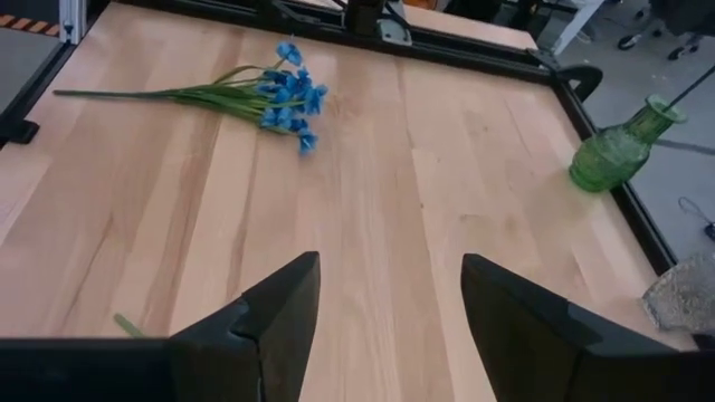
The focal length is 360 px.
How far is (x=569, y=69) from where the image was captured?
63.2 cm

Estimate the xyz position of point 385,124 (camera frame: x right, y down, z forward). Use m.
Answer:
(0.035, -0.105, 0.485)

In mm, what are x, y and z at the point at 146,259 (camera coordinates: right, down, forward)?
(-183, 49, 309)

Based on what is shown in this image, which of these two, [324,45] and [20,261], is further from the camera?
[324,45]

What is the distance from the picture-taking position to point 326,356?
29.7 centimetres

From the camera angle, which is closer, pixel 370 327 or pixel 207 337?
pixel 207 337

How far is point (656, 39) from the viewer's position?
11.001ft

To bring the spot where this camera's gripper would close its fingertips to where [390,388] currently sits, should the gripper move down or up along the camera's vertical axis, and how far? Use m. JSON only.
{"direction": "down", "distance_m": 0.134}

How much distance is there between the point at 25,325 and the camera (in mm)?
261

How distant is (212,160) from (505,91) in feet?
1.582

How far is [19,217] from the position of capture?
0.304 meters

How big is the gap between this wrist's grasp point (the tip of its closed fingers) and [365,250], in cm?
25.7

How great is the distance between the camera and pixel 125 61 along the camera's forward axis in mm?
438

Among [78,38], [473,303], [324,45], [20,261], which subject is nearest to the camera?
[473,303]

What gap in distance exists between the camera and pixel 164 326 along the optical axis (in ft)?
0.925

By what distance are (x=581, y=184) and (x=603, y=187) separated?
27mm

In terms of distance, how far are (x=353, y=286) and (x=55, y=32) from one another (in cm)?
47.6

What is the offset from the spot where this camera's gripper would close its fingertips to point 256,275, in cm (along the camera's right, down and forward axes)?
(-10.3, 4.6, 21.4)

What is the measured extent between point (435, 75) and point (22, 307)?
566mm

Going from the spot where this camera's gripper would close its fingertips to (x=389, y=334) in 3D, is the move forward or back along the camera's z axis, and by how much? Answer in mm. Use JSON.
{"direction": "forward", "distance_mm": 212}

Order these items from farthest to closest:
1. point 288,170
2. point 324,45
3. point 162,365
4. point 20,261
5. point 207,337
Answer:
point 324,45 → point 288,170 → point 20,261 → point 207,337 → point 162,365

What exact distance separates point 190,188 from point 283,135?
0.405ft

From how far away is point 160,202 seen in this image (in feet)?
1.122

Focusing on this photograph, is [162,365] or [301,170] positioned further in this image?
[301,170]

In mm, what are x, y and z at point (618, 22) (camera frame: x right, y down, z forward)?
(2442, -1700, 3369)

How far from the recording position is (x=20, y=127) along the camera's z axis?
0.346m

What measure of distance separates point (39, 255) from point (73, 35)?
300mm
